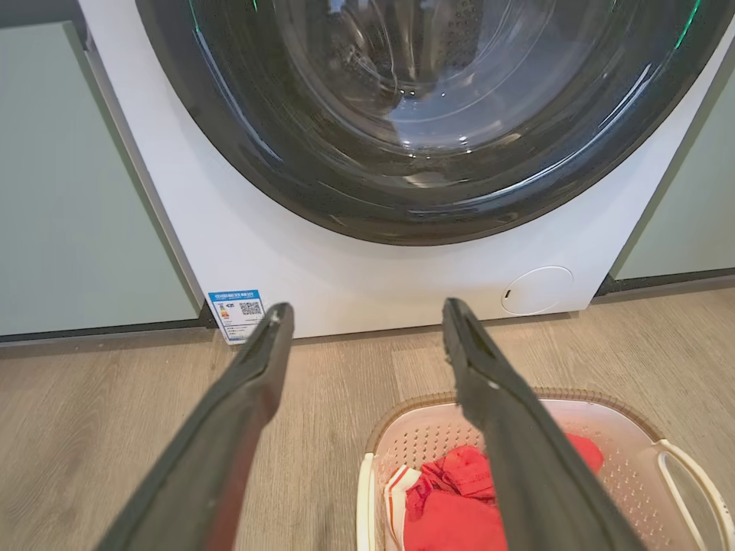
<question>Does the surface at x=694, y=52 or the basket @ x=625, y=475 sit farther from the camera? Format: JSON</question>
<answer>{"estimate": "basket @ x=625, y=475"}</answer>
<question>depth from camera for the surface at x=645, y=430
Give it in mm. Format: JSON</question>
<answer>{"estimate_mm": 360}</answer>
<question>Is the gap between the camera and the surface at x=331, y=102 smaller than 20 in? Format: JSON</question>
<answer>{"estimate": true}</answer>
